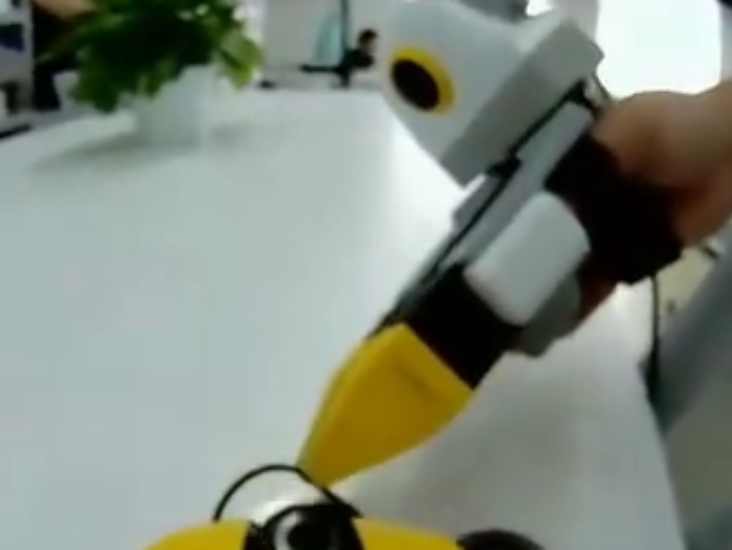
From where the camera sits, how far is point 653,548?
13.7 cm

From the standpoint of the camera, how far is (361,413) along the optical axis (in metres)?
0.114

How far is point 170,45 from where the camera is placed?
0.602 meters

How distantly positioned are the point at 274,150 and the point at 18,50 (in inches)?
99.47

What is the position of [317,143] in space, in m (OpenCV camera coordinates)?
(-0.073, -0.207, 0.725)

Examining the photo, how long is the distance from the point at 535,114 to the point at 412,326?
85 millimetres

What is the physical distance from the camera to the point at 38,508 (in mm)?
126

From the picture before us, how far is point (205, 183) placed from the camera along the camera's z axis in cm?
49.7

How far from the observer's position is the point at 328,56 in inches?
76.31

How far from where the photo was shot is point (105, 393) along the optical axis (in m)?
0.189

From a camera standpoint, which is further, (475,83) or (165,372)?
(165,372)

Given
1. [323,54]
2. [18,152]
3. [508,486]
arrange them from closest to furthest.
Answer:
[508,486] < [18,152] < [323,54]

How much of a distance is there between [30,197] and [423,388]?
0.545 metres

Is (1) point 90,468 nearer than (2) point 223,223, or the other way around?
(1) point 90,468

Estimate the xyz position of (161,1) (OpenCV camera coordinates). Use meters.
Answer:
(-0.293, -0.426, 0.587)

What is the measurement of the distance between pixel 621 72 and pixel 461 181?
5224 mm

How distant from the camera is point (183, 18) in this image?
0.587m

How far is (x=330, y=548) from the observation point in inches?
4.42

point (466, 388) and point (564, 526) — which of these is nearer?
point (466, 388)

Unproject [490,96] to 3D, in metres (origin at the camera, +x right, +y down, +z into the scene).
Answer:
(0.043, -0.060, 0.148)

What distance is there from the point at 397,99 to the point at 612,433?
0.178m

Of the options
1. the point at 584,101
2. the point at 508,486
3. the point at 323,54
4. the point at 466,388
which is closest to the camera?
the point at 466,388

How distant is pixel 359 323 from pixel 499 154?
131 millimetres
